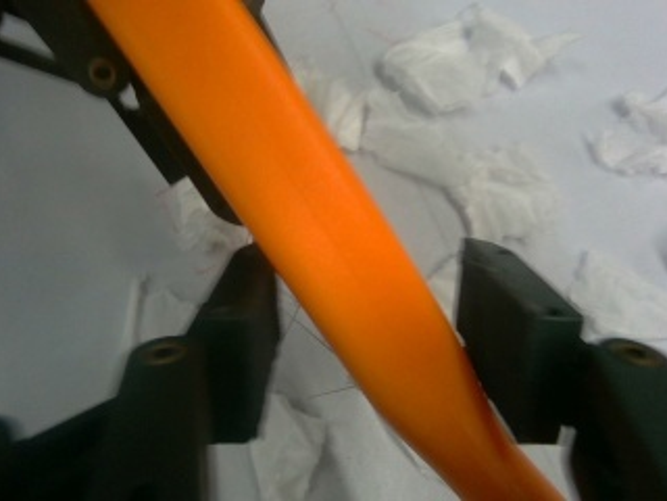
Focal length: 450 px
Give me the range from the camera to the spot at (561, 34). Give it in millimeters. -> 257 millimeters
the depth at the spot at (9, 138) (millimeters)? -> 202 millimeters
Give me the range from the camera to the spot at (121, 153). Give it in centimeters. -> 20.5 centimeters
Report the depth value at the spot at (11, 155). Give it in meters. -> 0.199 meters
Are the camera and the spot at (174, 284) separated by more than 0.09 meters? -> yes
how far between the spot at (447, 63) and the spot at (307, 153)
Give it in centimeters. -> 18.7 centimeters
